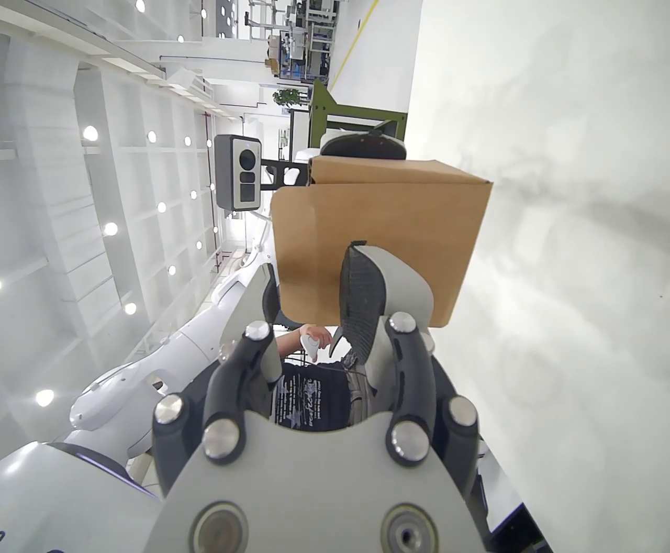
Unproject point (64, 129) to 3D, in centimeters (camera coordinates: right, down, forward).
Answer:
(-352.2, -195.1, 316.5)

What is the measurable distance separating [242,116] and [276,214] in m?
7.50

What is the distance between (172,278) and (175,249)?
651 millimetres

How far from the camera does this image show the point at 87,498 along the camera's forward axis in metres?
0.23

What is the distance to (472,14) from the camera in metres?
0.28

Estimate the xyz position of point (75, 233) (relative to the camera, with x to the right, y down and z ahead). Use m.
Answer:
(-3.558, -0.542, 3.467)

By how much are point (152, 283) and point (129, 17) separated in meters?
4.55

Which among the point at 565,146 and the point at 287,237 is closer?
the point at 287,237

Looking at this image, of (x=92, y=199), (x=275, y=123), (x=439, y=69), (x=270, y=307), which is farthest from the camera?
(x=275, y=123)

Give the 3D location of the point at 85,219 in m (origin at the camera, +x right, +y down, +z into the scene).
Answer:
(-3.543, -0.767, 3.618)

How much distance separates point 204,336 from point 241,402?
48.2cm

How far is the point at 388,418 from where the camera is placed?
0.204 feet

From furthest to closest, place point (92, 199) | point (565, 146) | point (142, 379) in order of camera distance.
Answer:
1. point (92, 199)
2. point (142, 379)
3. point (565, 146)

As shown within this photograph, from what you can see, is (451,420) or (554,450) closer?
(451,420)

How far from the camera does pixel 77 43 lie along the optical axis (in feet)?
9.17

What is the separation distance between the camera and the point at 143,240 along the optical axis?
459.9cm

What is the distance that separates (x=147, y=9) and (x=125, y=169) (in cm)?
283.1

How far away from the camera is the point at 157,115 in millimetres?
4727

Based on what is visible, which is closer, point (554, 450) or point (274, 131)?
point (554, 450)

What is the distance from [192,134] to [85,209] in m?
3.27

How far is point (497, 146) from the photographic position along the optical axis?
0.27 m

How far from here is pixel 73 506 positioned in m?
0.22

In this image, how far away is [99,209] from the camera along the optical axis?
397.0cm
